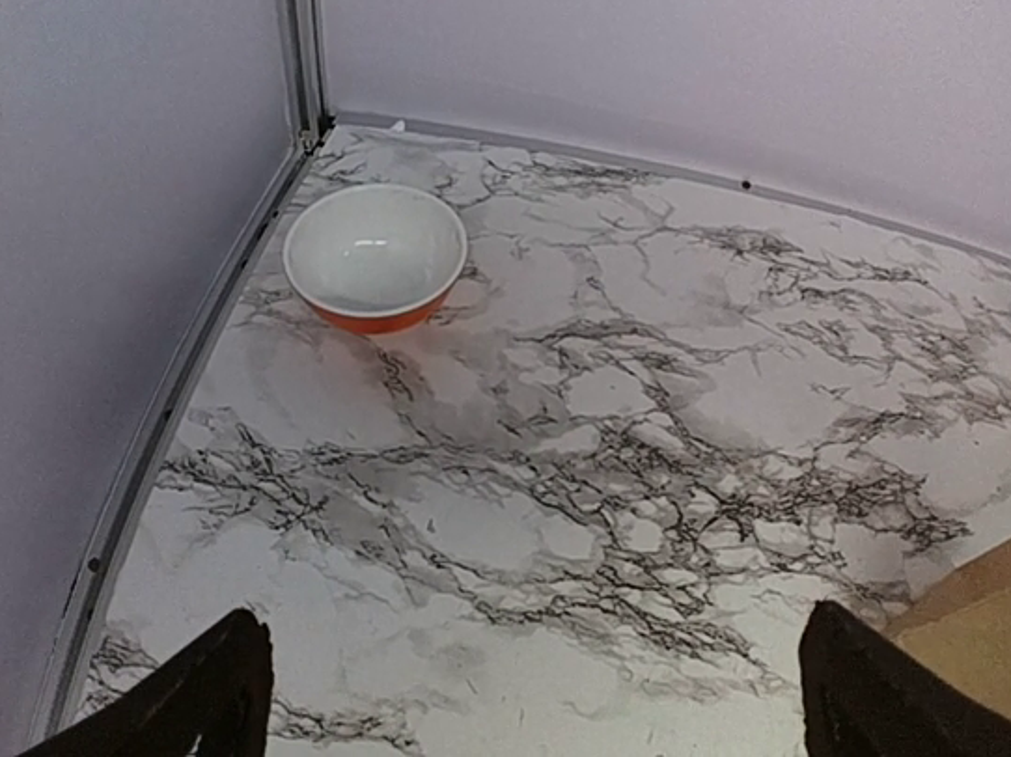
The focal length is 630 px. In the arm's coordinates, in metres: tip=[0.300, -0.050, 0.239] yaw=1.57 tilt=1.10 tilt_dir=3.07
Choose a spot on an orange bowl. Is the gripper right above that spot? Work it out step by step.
Orange bowl: at (373, 252)
Spot straight below the gripper: (476, 712)
Error right in the picture ≈ -0.081 m
Error up in the picture ≈ 0.286 m
Picture right, in the arm's axes = (cos(yaw), sin(yaw)) = (cos(1.57), sin(1.57)) = (0.001, 1.000)
Picture up, in the arm's axes = (-sin(yaw), cos(yaw)) = (-1.000, 0.001)
Move = error right × picture right + error up × picture up = -0.081 × (0.001, 1.000) + 0.286 × (-1.000, 0.001) = (-0.286, -0.081) m
Target = tip + move = (0.300, -0.050) + (-0.286, -0.081) = (0.014, -0.131) m
Length of the move = √((-0.286)² + (-0.081)²) = 0.297 m
Lined up (within 0.02 m)? 0.297 ≥ 0.02, so no
